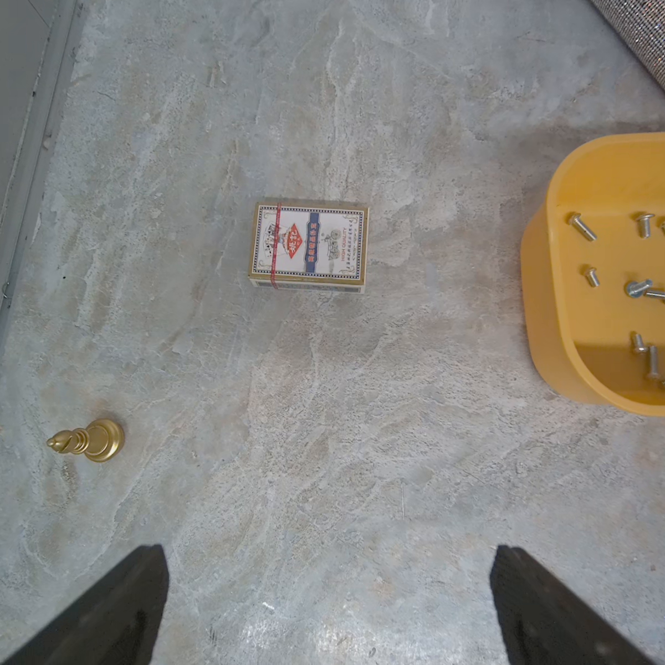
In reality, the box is three inches wide.
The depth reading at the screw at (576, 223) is eleven inches.
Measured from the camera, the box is eleven inches away.
